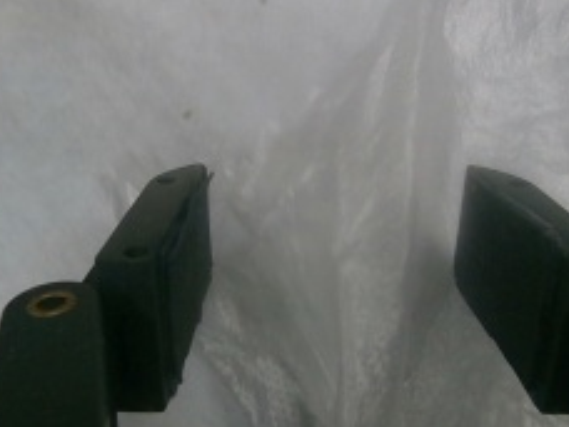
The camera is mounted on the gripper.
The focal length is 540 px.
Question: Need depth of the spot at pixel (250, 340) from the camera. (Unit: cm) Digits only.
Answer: 10.4

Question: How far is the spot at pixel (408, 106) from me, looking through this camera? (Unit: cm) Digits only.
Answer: 12.6

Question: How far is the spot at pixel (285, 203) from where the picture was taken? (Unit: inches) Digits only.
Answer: 4.5

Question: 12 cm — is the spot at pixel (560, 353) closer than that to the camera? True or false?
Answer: True

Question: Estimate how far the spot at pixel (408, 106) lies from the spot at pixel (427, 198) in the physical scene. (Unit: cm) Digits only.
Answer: 2.4

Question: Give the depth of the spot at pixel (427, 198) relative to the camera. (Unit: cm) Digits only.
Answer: 11.5

